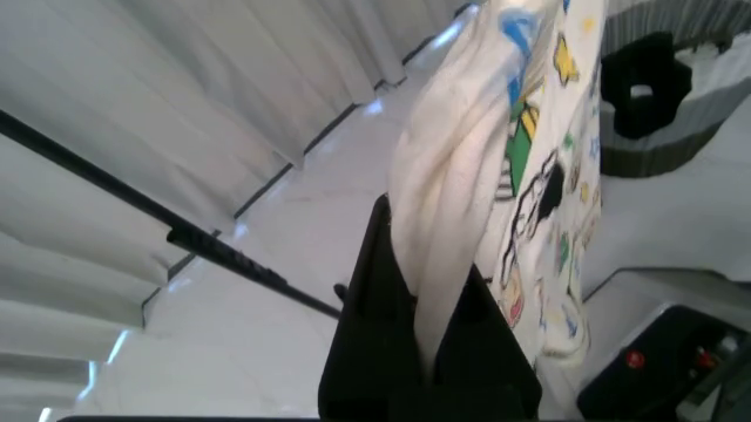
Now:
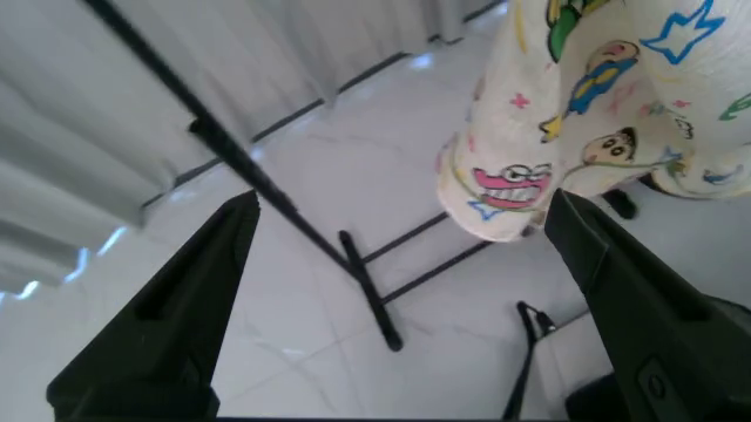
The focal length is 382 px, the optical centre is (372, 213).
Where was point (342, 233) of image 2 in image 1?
[336, 287]
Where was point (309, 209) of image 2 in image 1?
[301, 270]
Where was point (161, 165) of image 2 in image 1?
[153, 261]
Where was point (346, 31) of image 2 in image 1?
[298, 98]
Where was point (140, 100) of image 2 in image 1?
[119, 207]
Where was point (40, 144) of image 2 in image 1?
[32, 272]
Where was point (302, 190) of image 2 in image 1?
[291, 254]
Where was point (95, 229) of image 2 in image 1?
[99, 340]
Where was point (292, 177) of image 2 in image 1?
[279, 243]
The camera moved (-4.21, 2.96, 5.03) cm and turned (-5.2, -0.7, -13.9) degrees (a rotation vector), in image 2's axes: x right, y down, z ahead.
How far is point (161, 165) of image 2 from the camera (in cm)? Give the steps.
Match in image 1: (153, 261)
Lens distortion: small
Without the rotation = (153, 261) rotated by (5.2, 0.7, 13.9) degrees = (158, 173)
Shift in y = 173 - 165 = 8 px, too small to triangulate
Depth ~ 145.1 cm
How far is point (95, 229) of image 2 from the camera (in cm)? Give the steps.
Match in image 1: (99, 340)
Lens distortion: small
Without the rotation = (99, 340) rotated by (5.2, 0.7, 13.9) degrees = (93, 236)
Shift in y = 236 - 229 = 7 px, too small to triangulate
Depth ~ 142.4 cm
